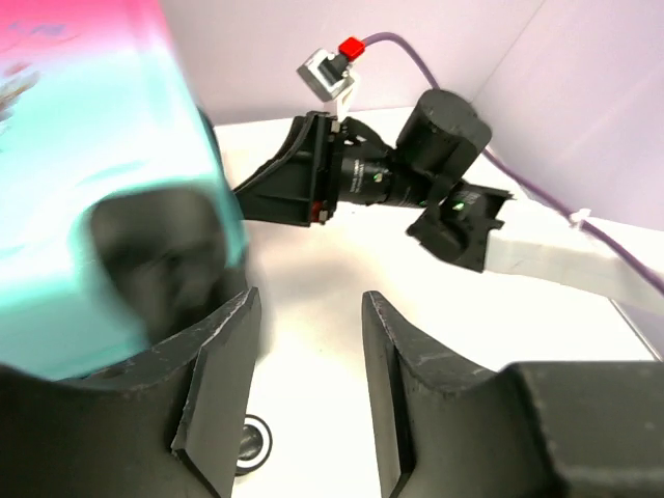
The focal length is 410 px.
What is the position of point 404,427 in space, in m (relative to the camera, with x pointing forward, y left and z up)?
(0.075, -0.015, -0.032)

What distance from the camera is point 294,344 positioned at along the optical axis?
0.525m

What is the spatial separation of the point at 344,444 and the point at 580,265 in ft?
1.046

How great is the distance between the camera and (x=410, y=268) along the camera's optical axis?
2.121 ft

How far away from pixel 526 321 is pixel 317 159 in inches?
19.53

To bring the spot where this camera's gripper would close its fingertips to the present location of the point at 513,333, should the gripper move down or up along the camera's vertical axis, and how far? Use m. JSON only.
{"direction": "down", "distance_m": 0.110}

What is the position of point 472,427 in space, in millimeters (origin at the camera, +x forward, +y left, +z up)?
(48, -18, -21)

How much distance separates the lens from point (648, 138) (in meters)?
0.665

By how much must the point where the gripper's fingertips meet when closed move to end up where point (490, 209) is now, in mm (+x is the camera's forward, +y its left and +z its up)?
(231, -161, 58)

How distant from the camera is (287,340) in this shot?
20.69 inches

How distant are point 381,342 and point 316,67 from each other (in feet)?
1.020

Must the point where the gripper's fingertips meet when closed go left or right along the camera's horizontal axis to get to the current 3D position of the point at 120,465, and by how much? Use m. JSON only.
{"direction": "left", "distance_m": 0.024}

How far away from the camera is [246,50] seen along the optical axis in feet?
1.899

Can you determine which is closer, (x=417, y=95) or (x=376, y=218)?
(x=376, y=218)

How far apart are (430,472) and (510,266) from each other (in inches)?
13.91

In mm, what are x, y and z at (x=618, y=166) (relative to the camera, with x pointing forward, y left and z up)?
(709, -519, 152)

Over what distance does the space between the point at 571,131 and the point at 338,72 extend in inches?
24.25

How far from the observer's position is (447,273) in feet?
2.175

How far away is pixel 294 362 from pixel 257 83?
430 mm

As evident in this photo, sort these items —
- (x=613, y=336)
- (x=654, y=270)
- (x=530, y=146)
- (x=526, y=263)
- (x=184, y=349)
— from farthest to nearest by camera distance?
(x=530, y=146)
(x=613, y=336)
(x=526, y=263)
(x=654, y=270)
(x=184, y=349)

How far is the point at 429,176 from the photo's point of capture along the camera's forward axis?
1.191ft

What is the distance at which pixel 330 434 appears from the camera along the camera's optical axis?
48.0 cm

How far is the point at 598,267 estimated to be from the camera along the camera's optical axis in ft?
1.144

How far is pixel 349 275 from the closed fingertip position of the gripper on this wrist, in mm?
459

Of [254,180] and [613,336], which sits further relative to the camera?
[613,336]

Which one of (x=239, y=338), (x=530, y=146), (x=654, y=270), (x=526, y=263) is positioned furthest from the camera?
(x=530, y=146)

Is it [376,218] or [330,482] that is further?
[376,218]
